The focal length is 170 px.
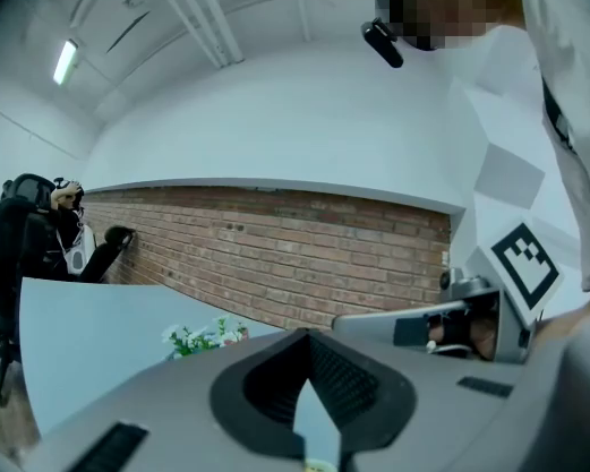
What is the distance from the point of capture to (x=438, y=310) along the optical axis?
0.082 meters

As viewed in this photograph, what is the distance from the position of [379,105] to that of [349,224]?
2.261 feet

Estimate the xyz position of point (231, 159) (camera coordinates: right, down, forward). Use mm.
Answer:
(-342, -413, 859)

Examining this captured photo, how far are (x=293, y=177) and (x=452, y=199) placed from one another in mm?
704

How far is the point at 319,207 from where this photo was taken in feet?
2.733

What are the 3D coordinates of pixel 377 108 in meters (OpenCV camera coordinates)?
(0.427, -0.695, 0.737)

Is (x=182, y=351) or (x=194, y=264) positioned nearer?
(x=182, y=351)

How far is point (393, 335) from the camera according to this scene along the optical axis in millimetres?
91

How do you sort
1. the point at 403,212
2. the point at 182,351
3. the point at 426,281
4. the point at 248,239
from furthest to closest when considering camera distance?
1. the point at 248,239
2. the point at 403,212
3. the point at 426,281
4. the point at 182,351

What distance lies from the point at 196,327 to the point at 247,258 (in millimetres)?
404

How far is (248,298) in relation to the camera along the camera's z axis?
808 millimetres

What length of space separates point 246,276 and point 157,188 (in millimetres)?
1137

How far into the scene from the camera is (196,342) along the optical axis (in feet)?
0.707

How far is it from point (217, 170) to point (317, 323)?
92.0 cm

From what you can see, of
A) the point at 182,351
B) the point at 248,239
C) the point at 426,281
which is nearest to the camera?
the point at 182,351

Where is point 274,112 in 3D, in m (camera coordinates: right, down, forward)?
(-0.127, -0.715, 0.877)

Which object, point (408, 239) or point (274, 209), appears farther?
point (274, 209)

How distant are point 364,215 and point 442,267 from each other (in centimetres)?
45.4

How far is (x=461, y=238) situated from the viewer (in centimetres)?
55.8

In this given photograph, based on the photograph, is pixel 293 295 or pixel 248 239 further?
pixel 248 239

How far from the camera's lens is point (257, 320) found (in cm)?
77.2

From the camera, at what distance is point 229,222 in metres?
0.939

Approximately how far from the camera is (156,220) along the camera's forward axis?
111.8 centimetres
